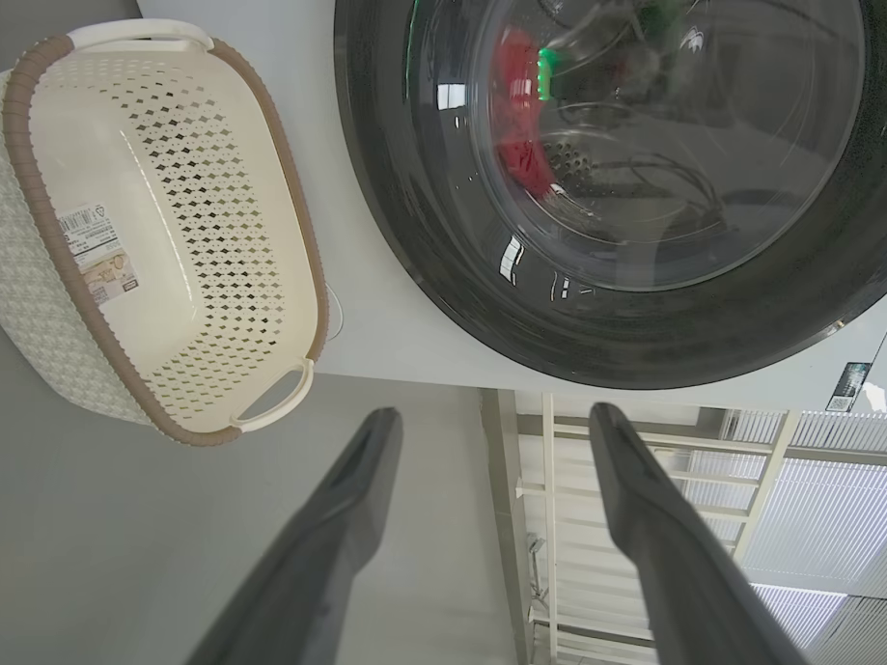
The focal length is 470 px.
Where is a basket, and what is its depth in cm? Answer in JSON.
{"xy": [104, 155], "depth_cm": 38.7}
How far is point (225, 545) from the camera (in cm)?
53.6
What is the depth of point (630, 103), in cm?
42.0
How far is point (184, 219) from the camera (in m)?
0.454
